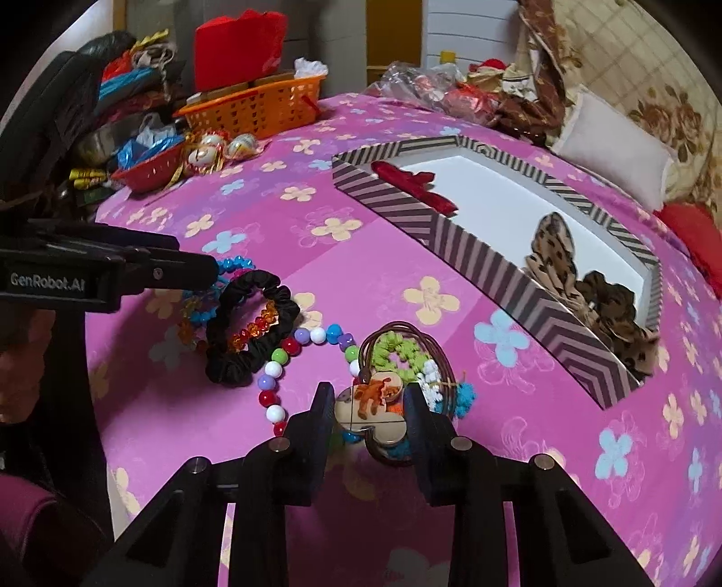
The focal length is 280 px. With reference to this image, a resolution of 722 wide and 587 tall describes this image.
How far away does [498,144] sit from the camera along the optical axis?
43.6 centimetres

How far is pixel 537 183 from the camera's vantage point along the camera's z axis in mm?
274

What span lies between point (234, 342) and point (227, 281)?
0.181ft

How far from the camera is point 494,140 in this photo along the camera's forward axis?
45.1 cm

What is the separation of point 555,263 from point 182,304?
278 mm

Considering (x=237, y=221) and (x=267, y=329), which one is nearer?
(x=267, y=329)

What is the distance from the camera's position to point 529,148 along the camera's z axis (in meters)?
0.450

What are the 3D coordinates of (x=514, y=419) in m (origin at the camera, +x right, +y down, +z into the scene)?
(0.082, 0.053, 0.128)

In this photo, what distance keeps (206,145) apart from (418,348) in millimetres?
475

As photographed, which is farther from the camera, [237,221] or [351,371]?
[237,221]

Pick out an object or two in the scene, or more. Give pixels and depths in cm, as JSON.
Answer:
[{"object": "red bow", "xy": [418, 190], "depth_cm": 23.4}, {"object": "striped cardboard box", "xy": [533, 289], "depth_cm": 14.1}, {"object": "black scrunchie", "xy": [253, 330], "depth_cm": 16.0}, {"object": "flower-shaped wooden charm", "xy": [372, 402], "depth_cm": 11.8}]

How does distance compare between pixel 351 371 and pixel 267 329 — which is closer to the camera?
pixel 351 371

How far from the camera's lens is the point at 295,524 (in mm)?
100

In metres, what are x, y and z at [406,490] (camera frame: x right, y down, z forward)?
(0.020, 0.078, 0.111)

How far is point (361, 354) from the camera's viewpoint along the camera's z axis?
145mm

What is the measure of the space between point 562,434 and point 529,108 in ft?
3.037

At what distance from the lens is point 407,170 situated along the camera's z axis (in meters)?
0.306

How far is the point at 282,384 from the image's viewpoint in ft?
0.474
